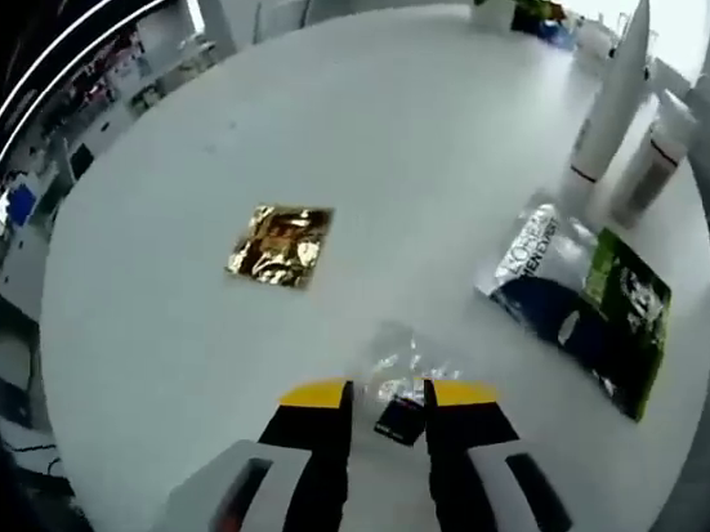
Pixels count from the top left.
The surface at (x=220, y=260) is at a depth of 0.191m.
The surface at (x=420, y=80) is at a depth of 0.299m.
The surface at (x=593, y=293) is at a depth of 0.127m.
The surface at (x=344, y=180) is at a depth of 0.211m.
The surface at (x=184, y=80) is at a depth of 2.576m.
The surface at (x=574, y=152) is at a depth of 0.138m.
